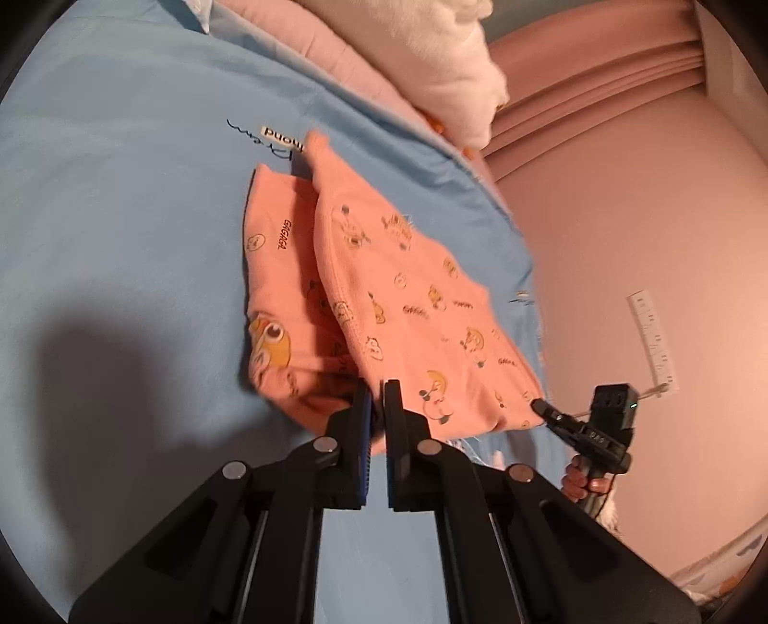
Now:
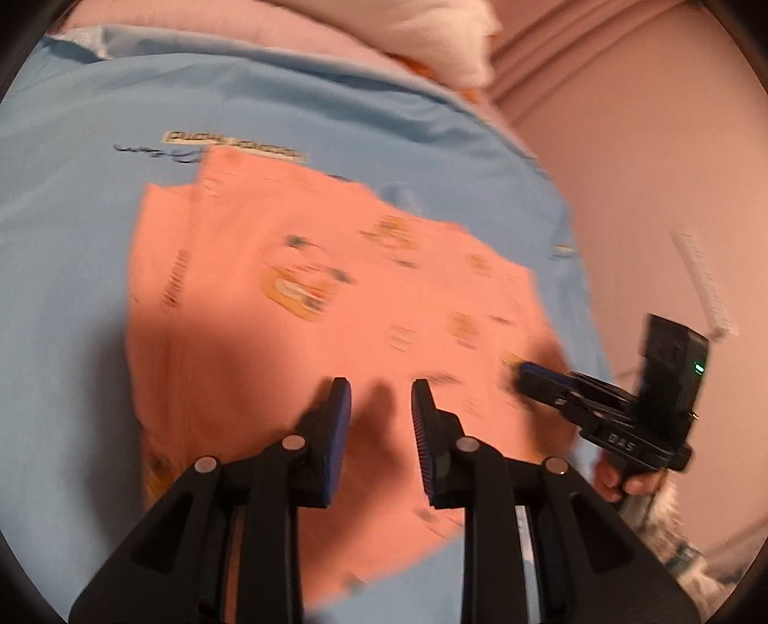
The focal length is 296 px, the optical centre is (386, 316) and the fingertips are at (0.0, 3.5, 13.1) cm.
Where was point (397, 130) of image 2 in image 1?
[413, 175]
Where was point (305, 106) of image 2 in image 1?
[353, 139]
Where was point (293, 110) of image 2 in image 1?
[345, 140]
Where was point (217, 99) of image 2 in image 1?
[296, 112]
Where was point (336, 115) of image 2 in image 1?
[373, 152]
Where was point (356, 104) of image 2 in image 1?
[390, 148]
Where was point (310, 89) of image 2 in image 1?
[361, 127]
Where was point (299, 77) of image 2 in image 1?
[356, 115]
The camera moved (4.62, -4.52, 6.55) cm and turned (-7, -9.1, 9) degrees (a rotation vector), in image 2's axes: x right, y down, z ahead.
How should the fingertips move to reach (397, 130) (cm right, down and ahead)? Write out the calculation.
Match in image 1: (413, 175)
Lens distortion: noticeable, but triangulation still works here
Without the rotation = (413, 175) rotated by (7, 9.1, -9) degrees = (437, 117)
Disparity in x = 437 − 397 = 40 px
Pixels from centre = 437 − 386 = 51 px
Depth = (focal length × move right − pixels from centre × move ahead) / disparity = (296 × 4.62 − 51 × 6.55) / 40 = (1367.52 − 334.05) / 40 = 1033.47 / 40 = 25.8 cm
Right of the camera ≈ 1.0 cm
Down from the camera ≈ -19.0 cm
From the fingertips = (right, down, depth) − fingertips = (1.0, -19.0, 25.8) − (0.0, 3.5, 13.1) = (1.0, -22.5, 12.7) cm
Would the fingertips close on that exact spot? no
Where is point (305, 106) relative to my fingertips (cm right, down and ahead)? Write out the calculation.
Match in image 1: (353, 139)
Lens distortion: too large to triangulate
Estimated depth ≈ 20.3 cm
Right of the camera ≈ -7.1 cm
Down from the camera ≈ -18.3 cm
From the fingertips = (right, down, depth) − fingertips = (-7.1, -18.3, 20.3) − (0.0, 3.5, 13.1) = (-7.1, -21.8, 7.2) cm
Would the fingertips close on that exact spot? no
